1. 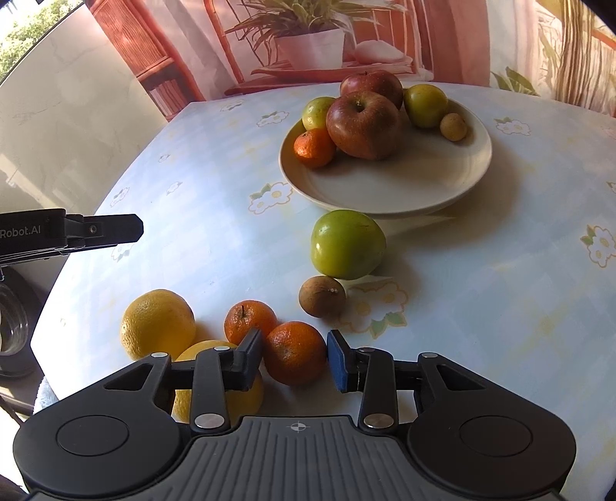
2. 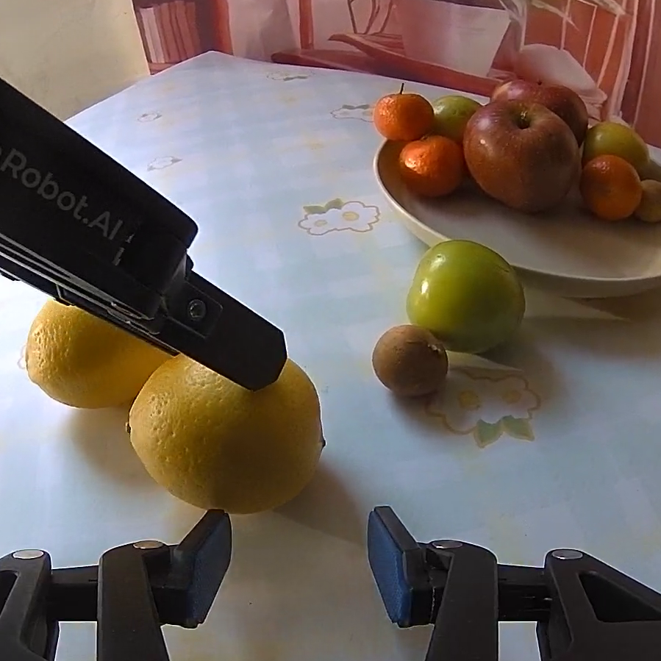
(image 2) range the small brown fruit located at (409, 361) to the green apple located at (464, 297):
33 millimeters.
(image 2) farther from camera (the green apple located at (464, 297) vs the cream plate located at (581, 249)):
The cream plate.
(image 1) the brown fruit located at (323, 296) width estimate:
30 millimeters.
